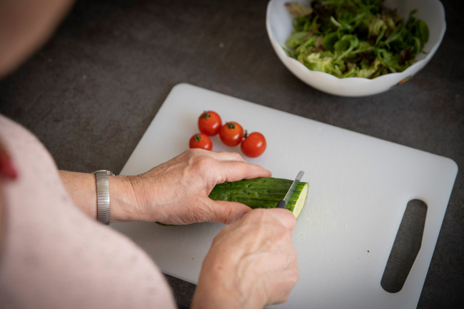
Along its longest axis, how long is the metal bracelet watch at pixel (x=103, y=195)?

My estimate is 5.6 cm.

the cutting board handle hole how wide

That'd be about 3.0 cm.

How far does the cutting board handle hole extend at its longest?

It's about 11.3 cm long.

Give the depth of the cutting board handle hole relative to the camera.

Estimated at 68.4 cm.

